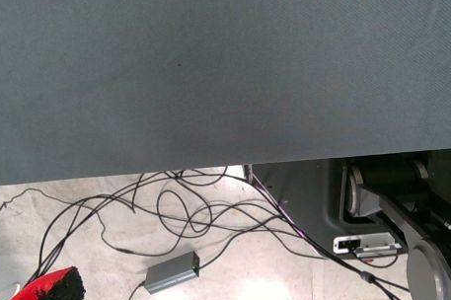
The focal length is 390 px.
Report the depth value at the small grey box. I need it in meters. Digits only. 1.49
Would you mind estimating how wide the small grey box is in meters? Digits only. 0.10
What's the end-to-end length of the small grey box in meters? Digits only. 0.24
